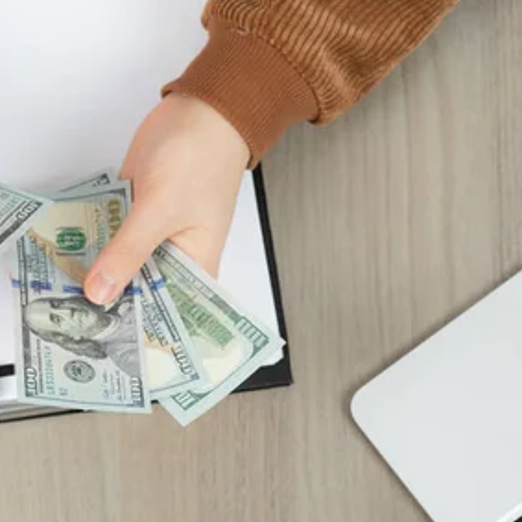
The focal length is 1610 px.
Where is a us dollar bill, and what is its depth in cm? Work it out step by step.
Pixel: (74, 323)
Opposite edges: (56, 205), (93, 408)
Size in the image = √((93 - 56)² + (408 - 205)²) = 206 px
Actual size ≈ 11.1 cm
Distance from the camera = focal length × actual size / size in the image = 1610 × 11.1 / 206 = 86.8 cm
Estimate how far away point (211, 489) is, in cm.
88.8
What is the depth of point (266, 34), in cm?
86.2
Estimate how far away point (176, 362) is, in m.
0.855
